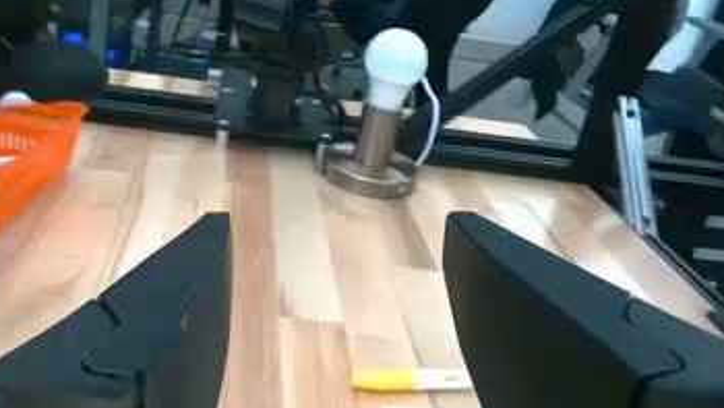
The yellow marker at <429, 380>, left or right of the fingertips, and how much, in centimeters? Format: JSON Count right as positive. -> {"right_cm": 7.7}
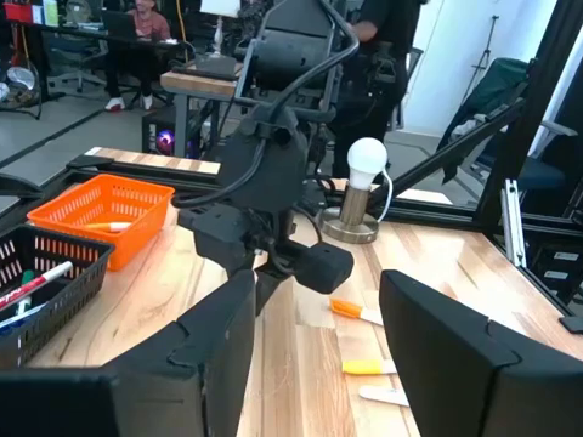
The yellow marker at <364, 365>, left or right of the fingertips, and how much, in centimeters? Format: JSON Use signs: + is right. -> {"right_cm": 6.5}
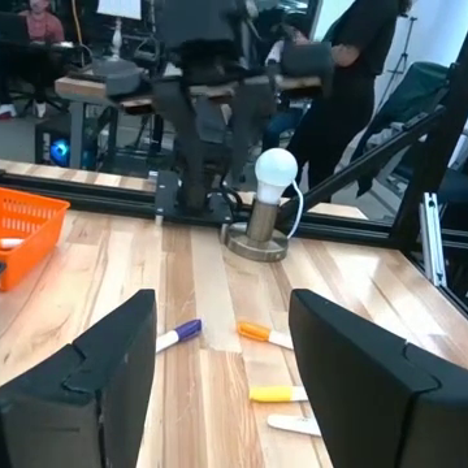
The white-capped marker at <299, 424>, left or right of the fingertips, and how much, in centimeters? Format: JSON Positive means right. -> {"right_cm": 8.2}
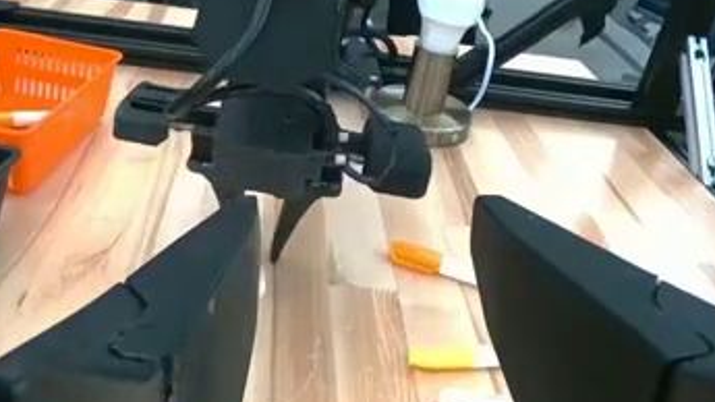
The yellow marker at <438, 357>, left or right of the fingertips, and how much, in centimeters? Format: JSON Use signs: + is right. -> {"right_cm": 6.0}
